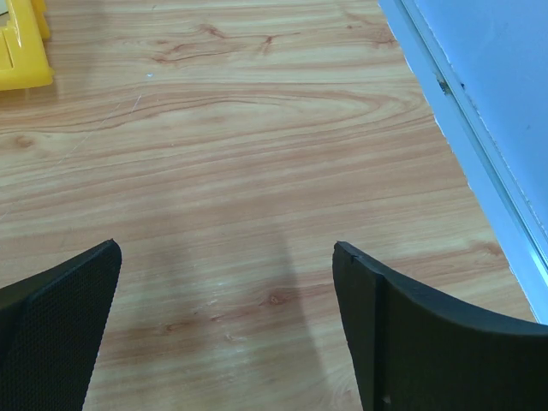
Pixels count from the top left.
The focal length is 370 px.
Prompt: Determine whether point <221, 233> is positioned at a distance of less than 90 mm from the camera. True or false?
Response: false

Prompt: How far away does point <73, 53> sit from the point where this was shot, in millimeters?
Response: 218 mm

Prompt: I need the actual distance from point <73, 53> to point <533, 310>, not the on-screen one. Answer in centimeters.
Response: 31.8 cm

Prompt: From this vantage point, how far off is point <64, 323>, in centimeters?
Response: 9.8 cm

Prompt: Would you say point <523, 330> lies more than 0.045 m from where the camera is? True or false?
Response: true

